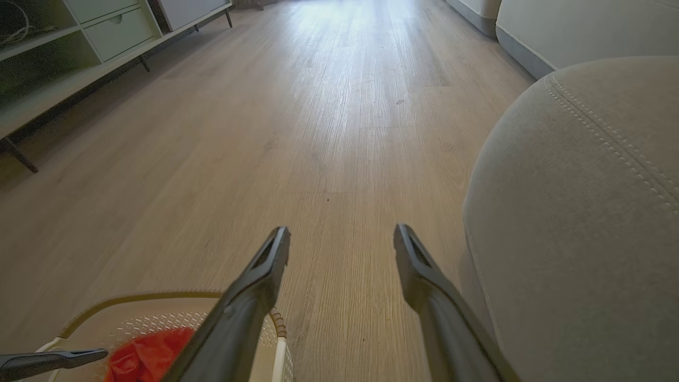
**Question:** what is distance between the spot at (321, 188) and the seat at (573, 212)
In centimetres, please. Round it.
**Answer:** 54 cm.

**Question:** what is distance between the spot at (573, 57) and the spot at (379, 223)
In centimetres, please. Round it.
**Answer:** 76 cm.

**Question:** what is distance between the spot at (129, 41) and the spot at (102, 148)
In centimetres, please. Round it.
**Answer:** 67 cm.

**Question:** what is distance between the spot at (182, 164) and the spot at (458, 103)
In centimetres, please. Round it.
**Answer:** 96 cm.

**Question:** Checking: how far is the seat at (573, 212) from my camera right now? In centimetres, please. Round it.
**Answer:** 20 cm.

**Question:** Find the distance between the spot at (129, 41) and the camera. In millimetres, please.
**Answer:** 1271 mm.

